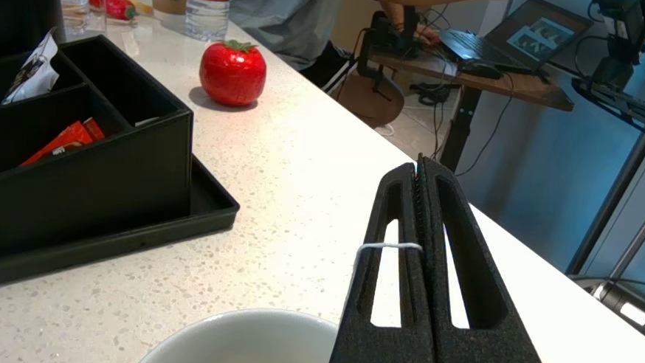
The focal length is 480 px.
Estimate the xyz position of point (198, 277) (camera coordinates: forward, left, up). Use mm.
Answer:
(328, 82, -64)

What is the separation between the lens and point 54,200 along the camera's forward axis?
0.987 feet

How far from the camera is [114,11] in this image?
77.5cm

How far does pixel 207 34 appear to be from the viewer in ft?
2.556

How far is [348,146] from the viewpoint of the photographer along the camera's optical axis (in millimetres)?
536

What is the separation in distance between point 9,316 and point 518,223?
5.203ft

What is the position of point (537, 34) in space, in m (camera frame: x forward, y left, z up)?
(1.298, -0.611, 0.420)

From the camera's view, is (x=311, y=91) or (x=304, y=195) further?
(x=311, y=91)

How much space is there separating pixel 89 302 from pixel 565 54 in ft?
4.123

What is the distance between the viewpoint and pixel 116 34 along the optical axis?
740 mm

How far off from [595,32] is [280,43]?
809 millimetres

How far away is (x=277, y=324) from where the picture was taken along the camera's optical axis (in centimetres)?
17.6

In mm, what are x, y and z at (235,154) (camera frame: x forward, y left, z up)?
(481, 83, 27)

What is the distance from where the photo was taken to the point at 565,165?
4.690ft

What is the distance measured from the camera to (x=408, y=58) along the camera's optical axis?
1.168 metres

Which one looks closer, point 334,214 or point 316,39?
point 334,214

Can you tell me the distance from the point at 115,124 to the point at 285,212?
0.145 m

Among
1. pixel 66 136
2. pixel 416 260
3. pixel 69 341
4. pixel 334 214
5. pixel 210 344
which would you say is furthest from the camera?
pixel 334 214

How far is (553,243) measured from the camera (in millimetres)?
1491

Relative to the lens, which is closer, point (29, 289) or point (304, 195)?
point (29, 289)

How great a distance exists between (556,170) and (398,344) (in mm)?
1571

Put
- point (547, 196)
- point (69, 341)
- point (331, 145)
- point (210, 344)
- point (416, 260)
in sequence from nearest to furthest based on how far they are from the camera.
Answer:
point (416, 260)
point (210, 344)
point (69, 341)
point (331, 145)
point (547, 196)

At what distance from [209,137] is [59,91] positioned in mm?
165
